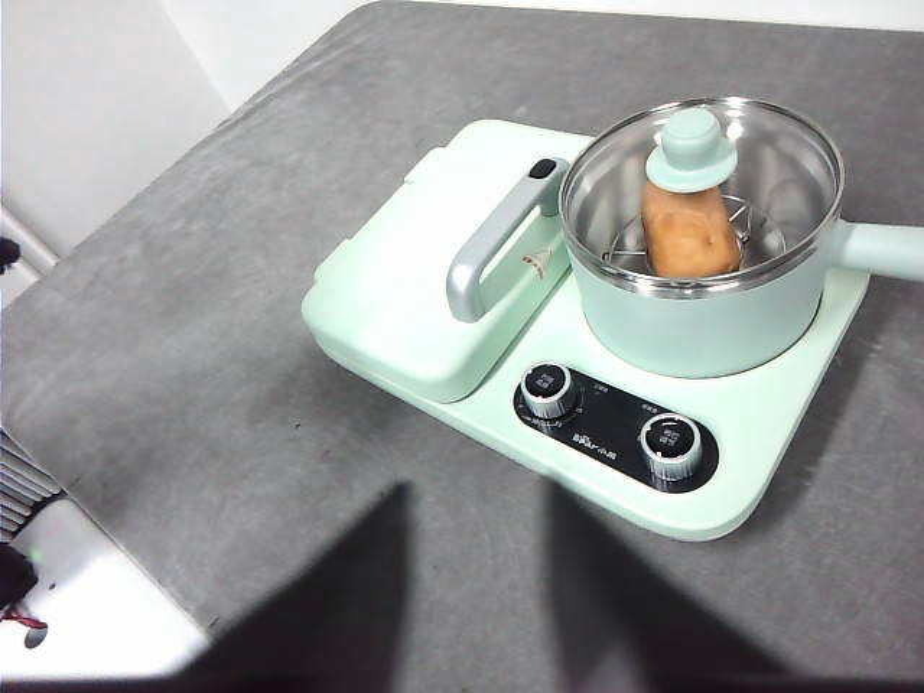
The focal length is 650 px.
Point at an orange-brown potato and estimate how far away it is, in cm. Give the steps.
Position in the image: (690, 238)
Opposite edges: (644, 229), (732, 229)
Span in the image = 732 - 644 = 88 px
True span: about 5.0 cm
Distance = focal length * true span / span in the image = 650 * 5.0 / 88 = 36.9 cm
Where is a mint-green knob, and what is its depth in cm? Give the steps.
Position in the image: (695, 159)
Opposite edges: (666, 125), (708, 187)
Span in the image = sqrt((708 - 666)^2 + (187 - 125)^2) = 75 px
True span: about 4.1 cm
Distance = focal length * true span / span in the image = 650 * 4.1 / 75 = 35.5 cm
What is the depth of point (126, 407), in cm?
61.9
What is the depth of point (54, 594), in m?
0.508
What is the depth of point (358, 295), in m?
0.491
